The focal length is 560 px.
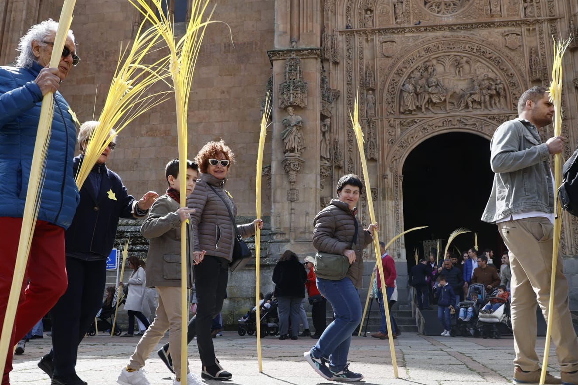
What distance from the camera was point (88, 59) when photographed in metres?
16.1

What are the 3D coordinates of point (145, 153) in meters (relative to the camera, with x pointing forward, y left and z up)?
(15.15, 3.86, 1.04)

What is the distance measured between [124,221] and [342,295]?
11.7 metres

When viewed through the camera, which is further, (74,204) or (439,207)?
(439,207)

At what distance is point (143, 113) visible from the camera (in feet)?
51.0

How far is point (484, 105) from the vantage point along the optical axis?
568 inches

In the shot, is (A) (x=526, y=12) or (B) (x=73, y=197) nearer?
(B) (x=73, y=197)

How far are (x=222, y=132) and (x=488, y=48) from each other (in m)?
7.28

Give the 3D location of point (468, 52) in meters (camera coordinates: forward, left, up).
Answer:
(14.67, -4.71, 3.67)

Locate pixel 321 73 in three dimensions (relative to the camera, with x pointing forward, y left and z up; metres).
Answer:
(14.13, -0.83, 2.98)

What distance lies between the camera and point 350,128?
14404mm

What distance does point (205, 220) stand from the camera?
3850 millimetres

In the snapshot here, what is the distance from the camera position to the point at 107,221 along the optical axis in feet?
12.1

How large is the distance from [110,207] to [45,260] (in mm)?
1170

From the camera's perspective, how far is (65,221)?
2.66 meters

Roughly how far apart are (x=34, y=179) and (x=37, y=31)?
40.3 inches

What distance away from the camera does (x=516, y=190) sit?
3738mm

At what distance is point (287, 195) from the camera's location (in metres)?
12.9

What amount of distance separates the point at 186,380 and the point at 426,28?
540 inches

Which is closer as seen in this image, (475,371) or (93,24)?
(475,371)

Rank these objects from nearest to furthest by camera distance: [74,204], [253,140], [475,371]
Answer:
1. [74,204]
2. [475,371]
3. [253,140]

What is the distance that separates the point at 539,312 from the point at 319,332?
3829 millimetres

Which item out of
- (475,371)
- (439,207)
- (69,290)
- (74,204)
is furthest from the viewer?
(439,207)
